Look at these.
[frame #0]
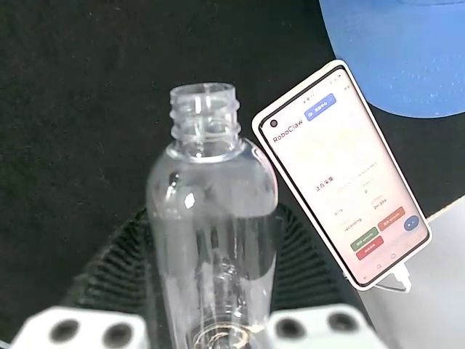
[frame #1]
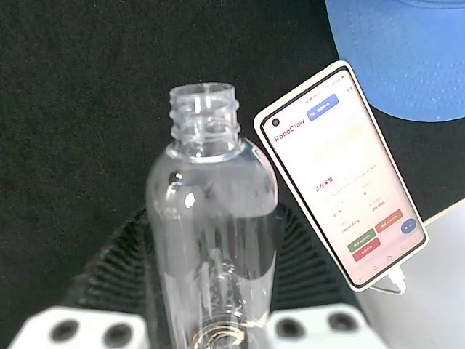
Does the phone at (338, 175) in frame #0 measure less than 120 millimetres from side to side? yes
